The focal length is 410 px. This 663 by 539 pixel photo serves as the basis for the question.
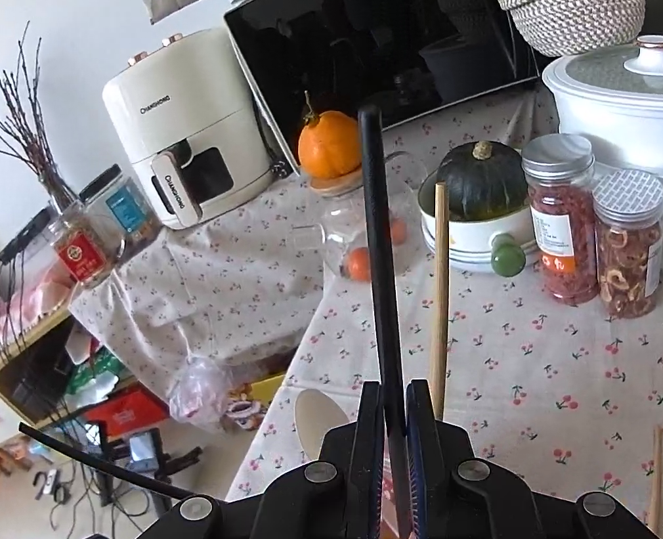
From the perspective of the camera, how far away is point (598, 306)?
1.003 feet

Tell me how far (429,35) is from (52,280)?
2.925ft

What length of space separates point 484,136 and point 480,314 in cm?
33.3

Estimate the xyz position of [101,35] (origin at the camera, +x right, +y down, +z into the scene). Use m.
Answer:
(-0.522, -0.503, 0.669)

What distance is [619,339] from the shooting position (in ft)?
0.88

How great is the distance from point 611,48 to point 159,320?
78.1 centimetres

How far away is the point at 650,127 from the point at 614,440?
23.2cm

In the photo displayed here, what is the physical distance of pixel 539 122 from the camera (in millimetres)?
552

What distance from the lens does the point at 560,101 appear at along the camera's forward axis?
0.960 feet

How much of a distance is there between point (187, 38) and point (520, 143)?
53.9cm

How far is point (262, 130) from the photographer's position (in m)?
0.63

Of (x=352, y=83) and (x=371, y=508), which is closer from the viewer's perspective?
(x=371, y=508)

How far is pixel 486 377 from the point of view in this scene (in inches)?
12.30

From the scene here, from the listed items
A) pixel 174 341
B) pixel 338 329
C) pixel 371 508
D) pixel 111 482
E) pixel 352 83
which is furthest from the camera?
pixel 111 482

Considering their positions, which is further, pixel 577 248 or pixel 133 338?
pixel 133 338

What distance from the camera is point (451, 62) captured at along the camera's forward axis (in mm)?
483

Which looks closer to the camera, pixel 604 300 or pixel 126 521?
pixel 604 300

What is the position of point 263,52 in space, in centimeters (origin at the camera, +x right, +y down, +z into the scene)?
(-9.5, -27.3, 45.8)

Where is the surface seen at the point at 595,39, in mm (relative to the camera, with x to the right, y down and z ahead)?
(252, -240, 295)

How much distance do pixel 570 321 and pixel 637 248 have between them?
3.86 inches

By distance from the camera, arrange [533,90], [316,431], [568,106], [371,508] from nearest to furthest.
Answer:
[371,508] → [316,431] → [568,106] → [533,90]

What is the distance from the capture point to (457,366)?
13.11 inches

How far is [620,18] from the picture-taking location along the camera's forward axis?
0.869 feet
